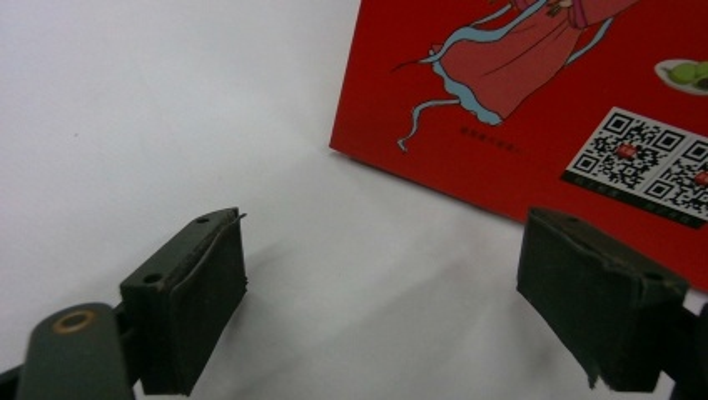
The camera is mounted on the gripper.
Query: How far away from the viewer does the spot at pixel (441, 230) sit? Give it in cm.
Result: 12.4 centimeters.
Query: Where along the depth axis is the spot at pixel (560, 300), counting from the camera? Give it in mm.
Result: 74 millimeters.
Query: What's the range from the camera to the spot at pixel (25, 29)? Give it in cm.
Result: 15.0 centimeters.
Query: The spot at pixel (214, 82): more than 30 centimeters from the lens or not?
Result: No.
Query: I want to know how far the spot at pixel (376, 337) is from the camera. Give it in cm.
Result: 10.2 centimeters.
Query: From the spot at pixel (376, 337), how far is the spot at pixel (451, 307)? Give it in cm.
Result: 2.5 centimeters.
